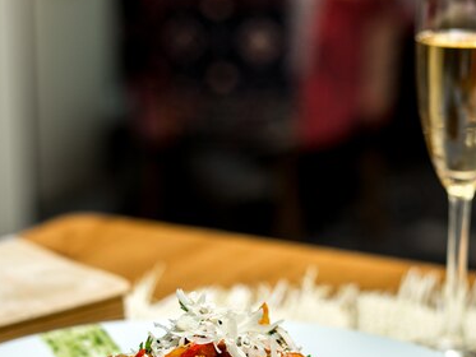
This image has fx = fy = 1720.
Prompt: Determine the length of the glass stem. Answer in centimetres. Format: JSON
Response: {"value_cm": 8.4}

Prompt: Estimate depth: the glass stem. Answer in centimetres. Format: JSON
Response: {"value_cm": 97.3}

